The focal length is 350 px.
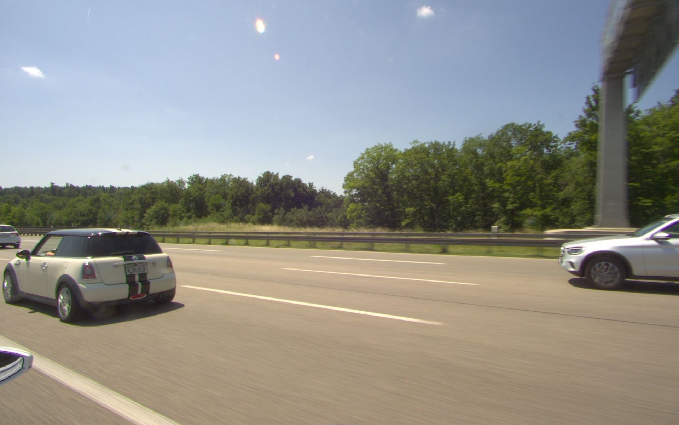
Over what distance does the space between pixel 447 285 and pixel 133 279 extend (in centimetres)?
653

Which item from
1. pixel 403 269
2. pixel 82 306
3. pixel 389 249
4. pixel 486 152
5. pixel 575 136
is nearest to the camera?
pixel 82 306

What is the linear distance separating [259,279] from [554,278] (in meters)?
7.97

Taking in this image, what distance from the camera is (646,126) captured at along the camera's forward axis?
41.0 m

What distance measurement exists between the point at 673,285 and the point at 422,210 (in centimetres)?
5519

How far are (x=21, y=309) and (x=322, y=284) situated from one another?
5707 millimetres

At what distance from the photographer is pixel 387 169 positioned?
60375 millimetres

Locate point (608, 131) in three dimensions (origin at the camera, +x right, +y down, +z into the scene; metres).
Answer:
(11.88, -3.71, 15.34)

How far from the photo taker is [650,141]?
4077cm

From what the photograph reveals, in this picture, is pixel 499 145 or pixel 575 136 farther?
pixel 499 145

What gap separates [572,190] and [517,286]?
149 ft

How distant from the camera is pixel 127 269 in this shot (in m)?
4.73

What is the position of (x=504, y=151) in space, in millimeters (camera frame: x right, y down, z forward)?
(24003, -9508, 50745)

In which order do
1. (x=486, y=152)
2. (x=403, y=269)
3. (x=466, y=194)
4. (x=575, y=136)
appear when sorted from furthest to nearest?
1. (x=466, y=194)
2. (x=486, y=152)
3. (x=575, y=136)
4. (x=403, y=269)

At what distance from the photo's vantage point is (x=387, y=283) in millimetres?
8544

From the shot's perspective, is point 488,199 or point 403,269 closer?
point 403,269

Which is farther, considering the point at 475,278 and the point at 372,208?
the point at 372,208

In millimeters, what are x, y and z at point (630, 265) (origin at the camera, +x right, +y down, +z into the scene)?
(6110, 935, 7300)

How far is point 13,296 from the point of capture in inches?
284

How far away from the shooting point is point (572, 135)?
4331 cm

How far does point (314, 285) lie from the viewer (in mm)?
8329

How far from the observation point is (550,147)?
162 ft

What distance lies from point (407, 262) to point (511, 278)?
4472 millimetres
